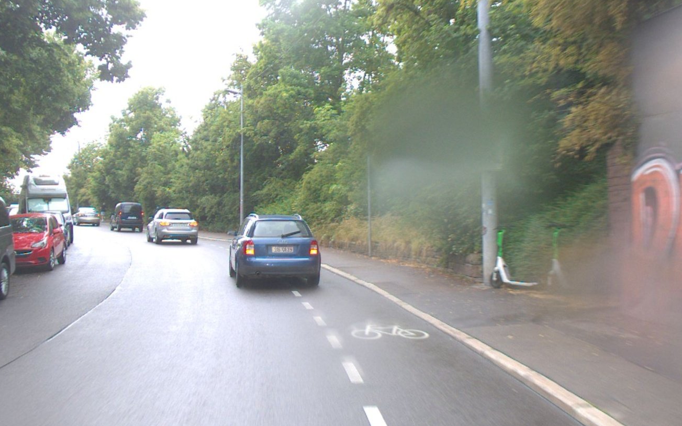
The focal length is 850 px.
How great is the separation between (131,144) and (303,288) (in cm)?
5606

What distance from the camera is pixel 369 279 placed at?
60.2ft

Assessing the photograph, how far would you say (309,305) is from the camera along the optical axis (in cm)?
1409

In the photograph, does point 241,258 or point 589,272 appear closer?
point 589,272

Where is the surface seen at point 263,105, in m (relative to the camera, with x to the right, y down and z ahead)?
(-4.04, -5.35, 44.06)

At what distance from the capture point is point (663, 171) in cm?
1054

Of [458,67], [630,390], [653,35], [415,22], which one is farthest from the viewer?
[415,22]

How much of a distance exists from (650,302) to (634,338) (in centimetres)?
164

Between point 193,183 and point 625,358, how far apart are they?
5189cm

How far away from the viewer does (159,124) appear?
68.5 meters

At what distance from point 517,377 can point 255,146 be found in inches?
1551

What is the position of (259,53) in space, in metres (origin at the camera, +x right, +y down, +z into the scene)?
(-4.76, -8.95, 49.58)

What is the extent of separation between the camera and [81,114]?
88.1 ft

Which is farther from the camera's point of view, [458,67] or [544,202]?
[458,67]

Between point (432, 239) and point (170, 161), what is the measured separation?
46.5 m

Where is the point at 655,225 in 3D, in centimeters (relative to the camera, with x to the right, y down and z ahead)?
(398, 16, 1064)

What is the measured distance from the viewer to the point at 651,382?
6.94 meters

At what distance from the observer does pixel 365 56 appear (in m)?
40.1

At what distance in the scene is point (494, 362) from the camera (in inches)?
346

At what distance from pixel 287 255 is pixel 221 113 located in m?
39.5

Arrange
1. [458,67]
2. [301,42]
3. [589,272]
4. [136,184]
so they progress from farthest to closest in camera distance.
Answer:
[136,184] → [301,42] → [458,67] → [589,272]

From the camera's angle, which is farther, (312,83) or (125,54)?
(312,83)

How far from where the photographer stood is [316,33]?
3932cm
